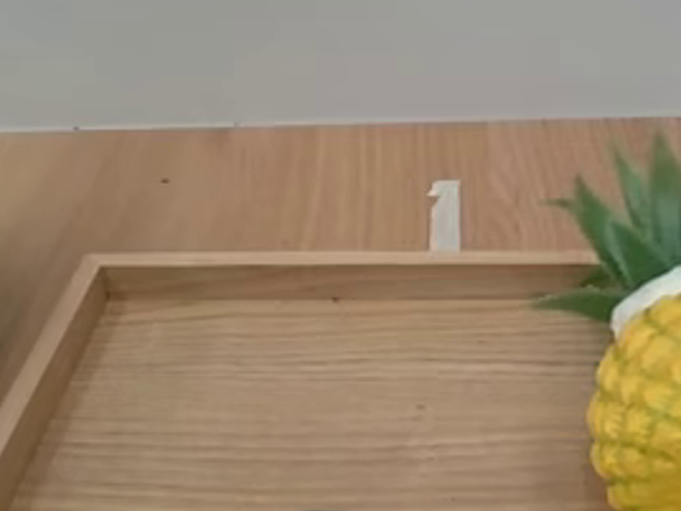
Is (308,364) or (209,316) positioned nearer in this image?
(308,364)

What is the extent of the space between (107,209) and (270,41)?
0.112 meters

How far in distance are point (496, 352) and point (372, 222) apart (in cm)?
10.9

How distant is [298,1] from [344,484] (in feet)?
0.850

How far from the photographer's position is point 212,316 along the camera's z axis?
35.5 cm

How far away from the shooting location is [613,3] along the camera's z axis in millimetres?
449

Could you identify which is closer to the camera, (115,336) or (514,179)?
(115,336)

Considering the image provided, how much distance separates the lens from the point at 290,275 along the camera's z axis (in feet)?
1.169

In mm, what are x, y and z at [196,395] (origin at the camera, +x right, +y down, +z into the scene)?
(-46, 46, 322)

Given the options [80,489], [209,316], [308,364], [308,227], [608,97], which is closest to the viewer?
[80,489]

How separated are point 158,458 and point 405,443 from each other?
74 mm

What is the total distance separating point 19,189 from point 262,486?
0.241 meters

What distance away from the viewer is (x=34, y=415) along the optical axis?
30.5cm

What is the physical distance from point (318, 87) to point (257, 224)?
99 millimetres

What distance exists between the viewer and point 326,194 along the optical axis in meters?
0.441

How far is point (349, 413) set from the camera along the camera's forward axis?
0.308 m

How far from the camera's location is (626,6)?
449mm

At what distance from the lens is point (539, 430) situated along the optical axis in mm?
295

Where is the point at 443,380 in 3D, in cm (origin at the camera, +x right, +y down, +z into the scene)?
(3.4, 4.0, 31.7)

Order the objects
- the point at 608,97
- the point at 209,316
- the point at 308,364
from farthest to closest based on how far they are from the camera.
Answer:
the point at 608,97 > the point at 209,316 > the point at 308,364

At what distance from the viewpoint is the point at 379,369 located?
0.323m

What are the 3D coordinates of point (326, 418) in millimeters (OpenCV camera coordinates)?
(-4, 51, 307)

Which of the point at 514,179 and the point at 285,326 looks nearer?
the point at 285,326
